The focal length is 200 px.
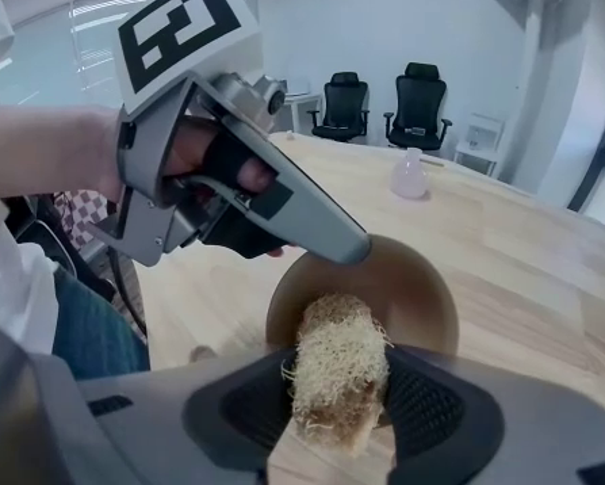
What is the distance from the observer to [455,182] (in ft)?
1.31

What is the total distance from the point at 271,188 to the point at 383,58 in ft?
8.73

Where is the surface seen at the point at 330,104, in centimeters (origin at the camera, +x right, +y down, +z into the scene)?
(28.4, -165.2, 216.7)

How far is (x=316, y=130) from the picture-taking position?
2126 millimetres

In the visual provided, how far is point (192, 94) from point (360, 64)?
2.75 m

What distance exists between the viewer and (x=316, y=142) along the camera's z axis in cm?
71.2

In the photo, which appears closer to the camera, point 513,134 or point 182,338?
point 182,338

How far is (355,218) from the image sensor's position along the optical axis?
342 millimetres

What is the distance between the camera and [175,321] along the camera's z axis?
0.25 metres

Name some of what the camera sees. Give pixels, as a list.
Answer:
- scrubbing brush (337, 371)
- bowl (413, 294)

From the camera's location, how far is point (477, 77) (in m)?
1.18

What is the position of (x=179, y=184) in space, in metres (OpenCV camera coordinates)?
(-0.077, -0.035, 0.119)

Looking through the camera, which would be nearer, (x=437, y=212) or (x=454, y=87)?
(x=437, y=212)

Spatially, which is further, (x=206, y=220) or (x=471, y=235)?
(x=471, y=235)

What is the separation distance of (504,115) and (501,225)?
7.120 ft

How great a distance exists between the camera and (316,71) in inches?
87.30

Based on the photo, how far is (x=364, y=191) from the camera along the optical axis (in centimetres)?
40.9

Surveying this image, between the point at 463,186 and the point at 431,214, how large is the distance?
0.591 ft
